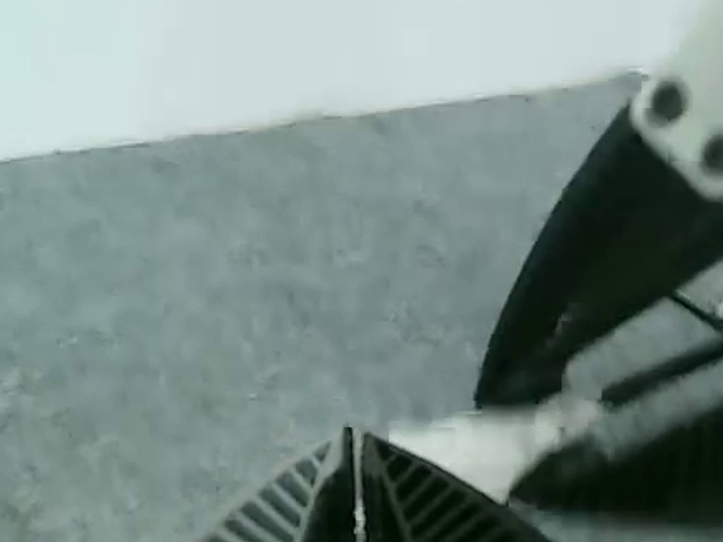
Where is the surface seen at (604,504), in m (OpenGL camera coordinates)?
(0.044, -0.042, -0.131)

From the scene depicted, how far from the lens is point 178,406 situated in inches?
12.05

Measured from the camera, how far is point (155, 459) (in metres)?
0.288

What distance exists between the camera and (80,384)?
0.987 feet

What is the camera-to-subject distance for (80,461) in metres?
0.279

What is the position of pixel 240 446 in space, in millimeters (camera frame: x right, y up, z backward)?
(-48, -70, -301)

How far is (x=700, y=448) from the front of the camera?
0.379ft

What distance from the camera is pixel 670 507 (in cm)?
12.1

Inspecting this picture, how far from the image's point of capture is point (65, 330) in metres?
0.318

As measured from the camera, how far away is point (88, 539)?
0.262 meters

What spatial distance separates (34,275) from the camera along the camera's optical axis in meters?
0.336

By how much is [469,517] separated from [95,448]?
22.2 centimetres

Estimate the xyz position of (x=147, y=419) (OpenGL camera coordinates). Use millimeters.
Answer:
(-83, -58, -298)
